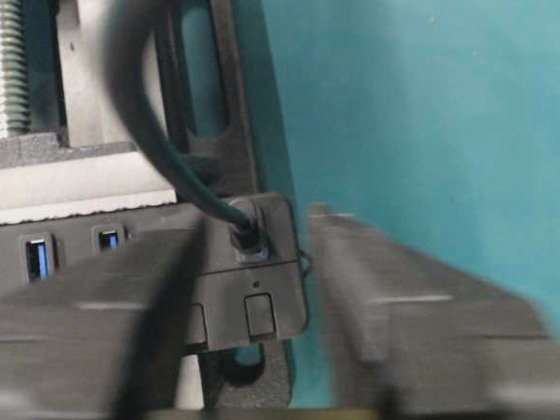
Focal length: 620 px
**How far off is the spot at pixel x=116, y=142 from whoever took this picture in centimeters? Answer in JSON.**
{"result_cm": 19.6}

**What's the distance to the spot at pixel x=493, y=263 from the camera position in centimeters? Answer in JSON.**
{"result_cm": 25.5}

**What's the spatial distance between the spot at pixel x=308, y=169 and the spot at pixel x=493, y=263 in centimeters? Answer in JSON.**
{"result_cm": 8.4}

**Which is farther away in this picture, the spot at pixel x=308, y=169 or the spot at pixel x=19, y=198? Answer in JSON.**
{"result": "spot at pixel x=308, y=169"}

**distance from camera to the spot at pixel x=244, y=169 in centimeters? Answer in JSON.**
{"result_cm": 23.9}

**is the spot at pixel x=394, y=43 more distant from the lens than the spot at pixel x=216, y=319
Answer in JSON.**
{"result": true}

